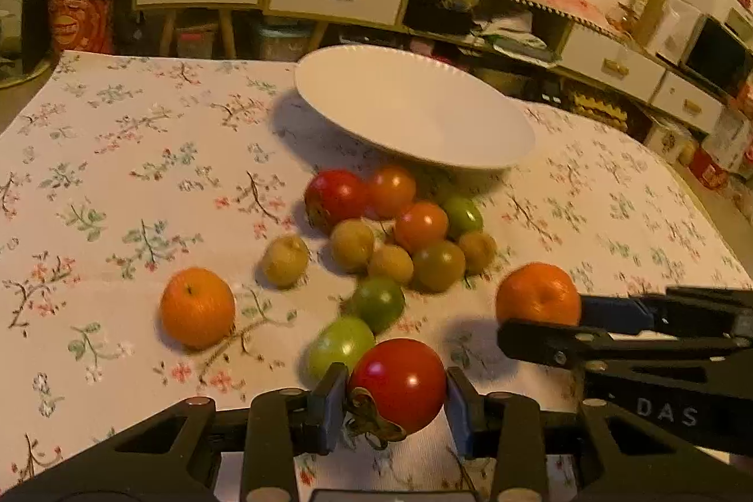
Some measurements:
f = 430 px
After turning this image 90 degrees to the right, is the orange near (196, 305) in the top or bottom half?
top
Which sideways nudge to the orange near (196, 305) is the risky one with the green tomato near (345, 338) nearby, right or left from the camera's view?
right
